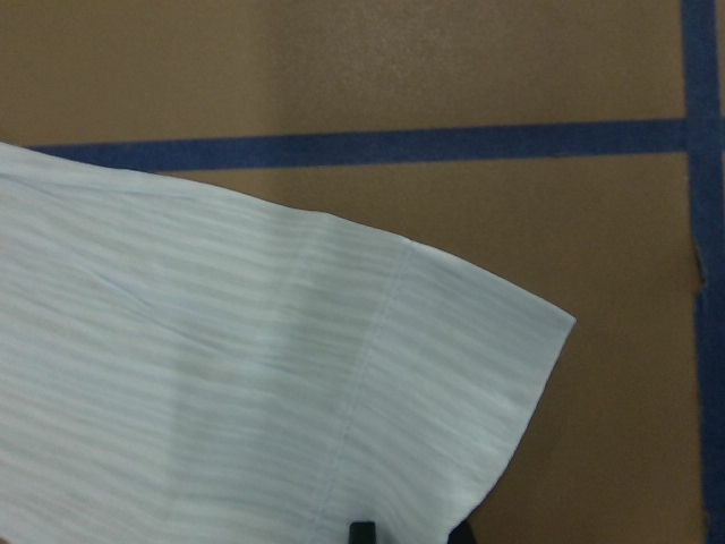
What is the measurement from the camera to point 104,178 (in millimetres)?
169

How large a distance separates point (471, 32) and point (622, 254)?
0.270 ft

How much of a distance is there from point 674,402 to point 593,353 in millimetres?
27

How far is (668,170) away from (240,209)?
13.1cm

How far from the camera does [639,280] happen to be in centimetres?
15.6

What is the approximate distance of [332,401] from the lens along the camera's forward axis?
158 mm

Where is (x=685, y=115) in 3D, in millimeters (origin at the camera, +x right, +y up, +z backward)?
(97, 47, -157)

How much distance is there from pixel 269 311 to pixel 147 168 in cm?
6.1

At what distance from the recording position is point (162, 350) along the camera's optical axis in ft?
0.539

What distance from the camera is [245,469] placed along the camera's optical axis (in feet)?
0.523

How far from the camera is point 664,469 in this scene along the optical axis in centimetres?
15.3

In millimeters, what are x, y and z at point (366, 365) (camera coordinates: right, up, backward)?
(1, -29, -158)

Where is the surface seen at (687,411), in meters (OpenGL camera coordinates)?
(0.095, -0.042, -0.153)

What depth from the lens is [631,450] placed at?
0.154 m

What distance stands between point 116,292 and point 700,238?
7.08 inches

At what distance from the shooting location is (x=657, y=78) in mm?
159

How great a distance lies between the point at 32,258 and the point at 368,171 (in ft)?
0.368

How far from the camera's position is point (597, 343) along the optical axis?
15.6cm
